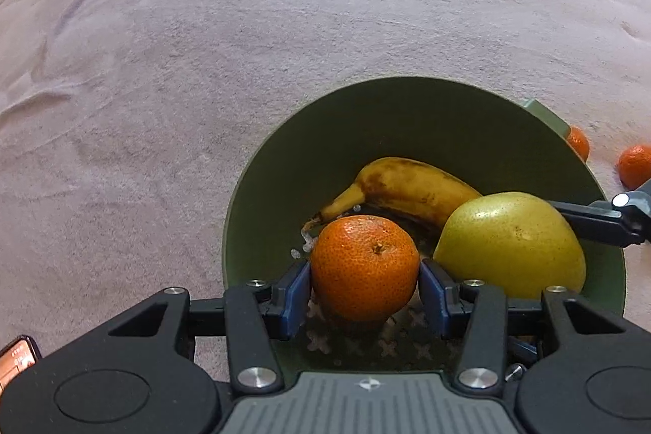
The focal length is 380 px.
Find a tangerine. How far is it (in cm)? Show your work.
Pixel: (365, 268)
Edges: (320, 232), (400, 310)
Size in pixels = sqrt((400 - 320)**2 + (310 - 232)**2) = 112 px
Physical size ~ 4.4 cm
Distance = focal length * physical size / size in pixels = 380 * 4.4 / 112 = 14.9 cm
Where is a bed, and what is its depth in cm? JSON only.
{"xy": [216, 18], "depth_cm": 34.3}
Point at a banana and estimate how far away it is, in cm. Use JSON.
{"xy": [408, 189], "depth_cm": 22.3}
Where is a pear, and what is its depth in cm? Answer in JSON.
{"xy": [512, 242], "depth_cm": 13.9}
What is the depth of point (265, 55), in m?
0.32
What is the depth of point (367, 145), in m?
0.23
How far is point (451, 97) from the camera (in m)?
0.21
